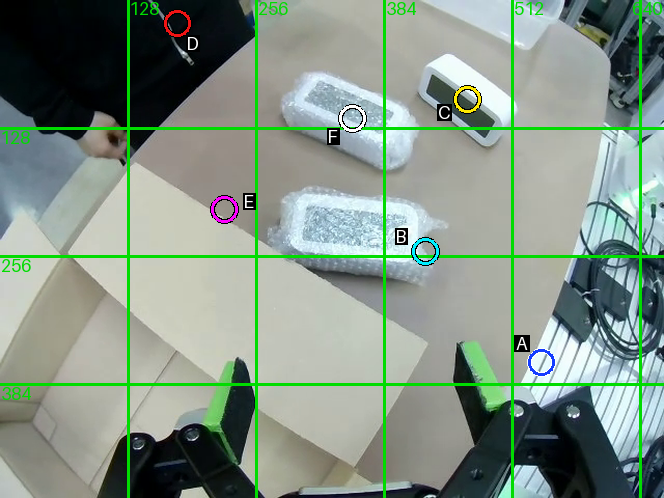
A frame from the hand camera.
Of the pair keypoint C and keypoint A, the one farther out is keypoint A.
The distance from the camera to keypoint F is 47.6 cm.
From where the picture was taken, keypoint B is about 49.9 cm away.
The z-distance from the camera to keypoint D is 50.4 cm.
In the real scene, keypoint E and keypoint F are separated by 20.8 cm, point to point.
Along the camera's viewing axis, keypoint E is 48.2 cm out.
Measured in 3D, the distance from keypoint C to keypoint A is 45.1 cm.
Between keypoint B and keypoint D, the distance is 53.7 cm.
